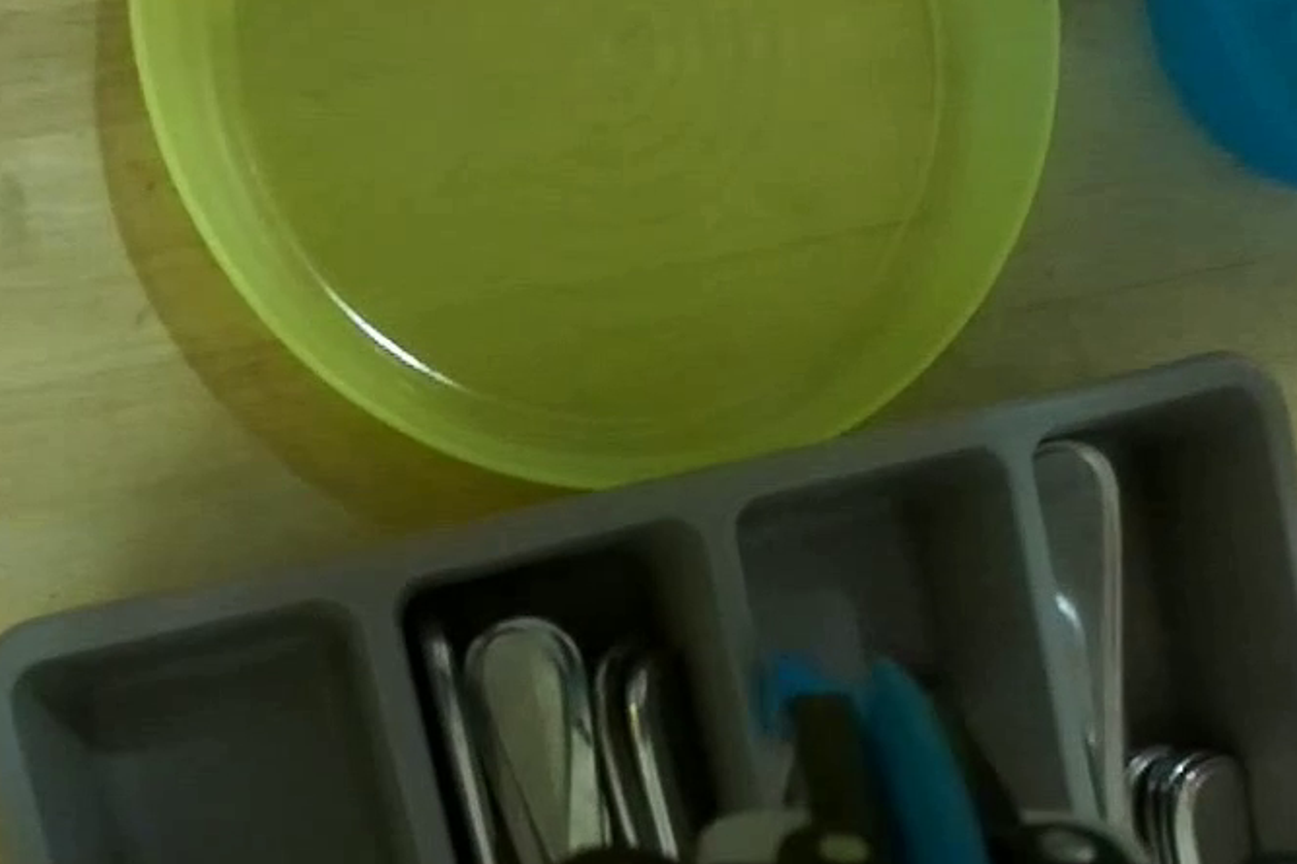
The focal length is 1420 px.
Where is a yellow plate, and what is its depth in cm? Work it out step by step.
Pixel: (604, 173)
Opposite edges: (191, 210), (1026, 210)
Apparent span = 1026 - 191 = 835 px
Physical span ~ 16.8 cm
Distance from the camera = focal length * physical span / apparent span = 1420 * 16.8 / 835 = 28.6 cm
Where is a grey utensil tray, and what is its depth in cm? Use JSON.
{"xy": [199, 723], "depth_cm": 28.4}
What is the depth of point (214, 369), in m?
0.285
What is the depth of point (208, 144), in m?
0.272
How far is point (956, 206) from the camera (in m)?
0.305
